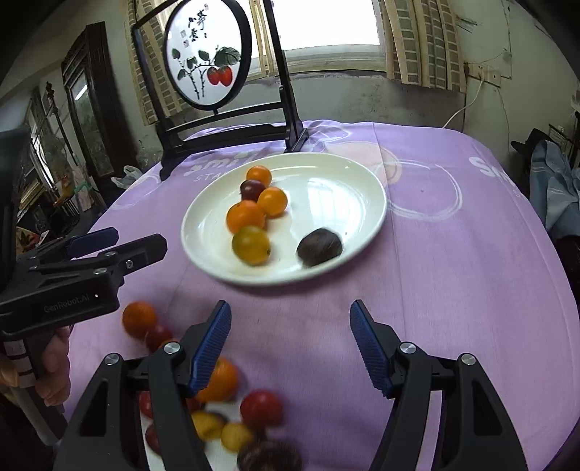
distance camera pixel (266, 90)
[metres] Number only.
0.869
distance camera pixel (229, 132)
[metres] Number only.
0.445
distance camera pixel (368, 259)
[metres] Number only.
0.216
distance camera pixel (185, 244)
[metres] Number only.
0.228
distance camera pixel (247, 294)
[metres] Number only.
0.214
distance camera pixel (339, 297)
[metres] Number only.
0.195
